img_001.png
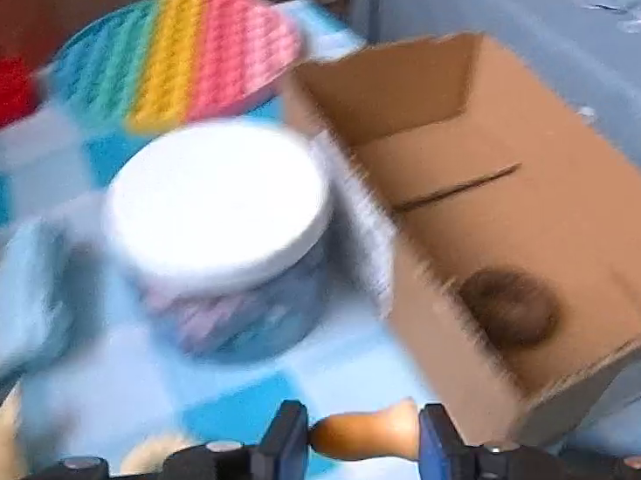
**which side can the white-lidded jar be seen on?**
left

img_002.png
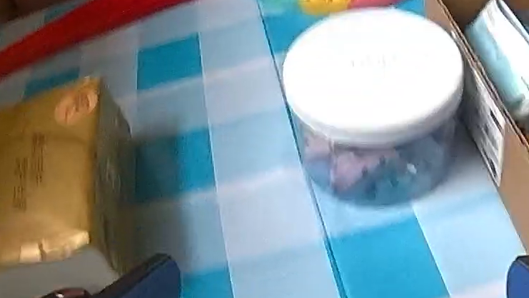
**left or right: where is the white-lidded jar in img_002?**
right

